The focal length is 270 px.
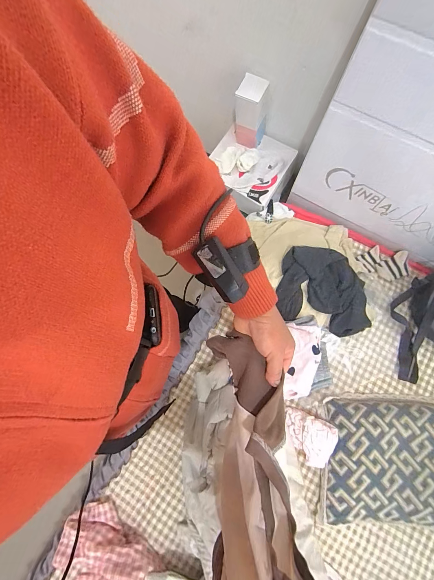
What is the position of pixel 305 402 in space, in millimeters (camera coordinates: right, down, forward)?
(237, 299, 711)

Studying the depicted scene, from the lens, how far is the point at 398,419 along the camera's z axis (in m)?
0.646

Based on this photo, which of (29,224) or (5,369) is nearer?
(29,224)

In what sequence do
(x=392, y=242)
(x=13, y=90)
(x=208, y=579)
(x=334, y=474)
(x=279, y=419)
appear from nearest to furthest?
(x=13, y=90), (x=279, y=419), (x=208, y=579), (x=334, y=474), (x=392, y=242)

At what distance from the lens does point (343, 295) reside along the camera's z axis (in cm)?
72.3

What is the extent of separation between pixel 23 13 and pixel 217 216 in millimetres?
194

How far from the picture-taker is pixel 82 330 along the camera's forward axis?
0.181 m

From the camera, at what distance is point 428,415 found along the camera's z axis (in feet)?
2.145

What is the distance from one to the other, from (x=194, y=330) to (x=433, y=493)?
0.681m

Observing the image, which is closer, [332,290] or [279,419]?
[279,419]

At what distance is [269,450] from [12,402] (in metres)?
0.286

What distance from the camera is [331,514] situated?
2.046 ft

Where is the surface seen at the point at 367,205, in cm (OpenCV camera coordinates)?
(40.4, -22.8, 71.9)

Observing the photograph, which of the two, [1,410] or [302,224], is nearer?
[1,410]

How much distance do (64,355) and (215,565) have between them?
0.392 meters

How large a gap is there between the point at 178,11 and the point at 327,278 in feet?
2.682

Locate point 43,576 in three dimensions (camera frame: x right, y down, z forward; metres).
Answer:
(-0.421, 0.693, 0.646)

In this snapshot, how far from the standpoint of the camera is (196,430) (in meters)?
0.638

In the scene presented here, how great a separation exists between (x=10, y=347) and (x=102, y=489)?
2.441 ft

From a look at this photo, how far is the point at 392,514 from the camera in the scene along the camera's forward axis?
0.618 metres

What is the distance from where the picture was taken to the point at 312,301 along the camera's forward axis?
0.721 meters

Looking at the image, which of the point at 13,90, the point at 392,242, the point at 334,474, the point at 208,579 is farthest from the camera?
the point at 392,242

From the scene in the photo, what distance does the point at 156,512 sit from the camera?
2.164 feet
